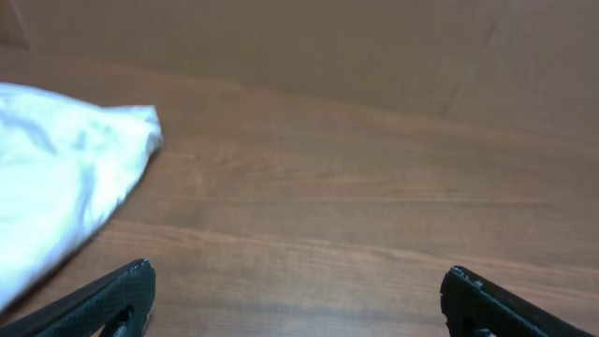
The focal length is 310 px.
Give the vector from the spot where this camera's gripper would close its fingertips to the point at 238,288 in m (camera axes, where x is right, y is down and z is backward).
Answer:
(-0.053, 0.069, -0.165)

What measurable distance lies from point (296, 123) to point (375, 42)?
0.701 ft

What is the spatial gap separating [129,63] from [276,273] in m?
0.507

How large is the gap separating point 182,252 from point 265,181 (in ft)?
0.441

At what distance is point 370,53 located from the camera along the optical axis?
56.3 centimetres

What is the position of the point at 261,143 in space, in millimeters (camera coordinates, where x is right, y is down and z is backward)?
(-57, -37, -442)

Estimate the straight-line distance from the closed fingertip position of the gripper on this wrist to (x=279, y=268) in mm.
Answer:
198

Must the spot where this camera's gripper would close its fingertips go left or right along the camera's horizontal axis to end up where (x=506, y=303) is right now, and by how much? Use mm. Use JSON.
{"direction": "right", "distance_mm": 48}

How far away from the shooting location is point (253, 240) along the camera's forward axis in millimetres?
304

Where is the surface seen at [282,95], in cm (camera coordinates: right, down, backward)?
(-3.5, -14.1, -58.2)

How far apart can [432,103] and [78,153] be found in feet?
1.996

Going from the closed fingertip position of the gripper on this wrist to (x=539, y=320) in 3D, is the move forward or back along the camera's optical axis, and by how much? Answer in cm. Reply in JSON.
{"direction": "back", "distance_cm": 3.4}

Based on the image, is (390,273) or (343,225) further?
(343,225)

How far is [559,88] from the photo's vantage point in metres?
0.615

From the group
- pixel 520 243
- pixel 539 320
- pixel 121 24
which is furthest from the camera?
pixel 121 24

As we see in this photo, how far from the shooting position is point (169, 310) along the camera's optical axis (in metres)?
0.236

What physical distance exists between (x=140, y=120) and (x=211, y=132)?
0.347 feet

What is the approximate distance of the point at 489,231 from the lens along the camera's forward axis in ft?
1.252

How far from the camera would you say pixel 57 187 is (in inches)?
10.13

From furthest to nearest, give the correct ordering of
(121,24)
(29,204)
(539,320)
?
(121,24) → (29,204) → (539,320)

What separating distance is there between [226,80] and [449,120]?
1.531 feet

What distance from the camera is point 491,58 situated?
573mm

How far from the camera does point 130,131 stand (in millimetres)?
332

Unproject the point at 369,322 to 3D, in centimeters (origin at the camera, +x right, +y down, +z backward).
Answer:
(5.9, 13.1, -25.8)

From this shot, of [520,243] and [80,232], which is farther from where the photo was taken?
[520,243]

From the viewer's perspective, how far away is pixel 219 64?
1.862ft

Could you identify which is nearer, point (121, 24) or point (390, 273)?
point (390, 273)
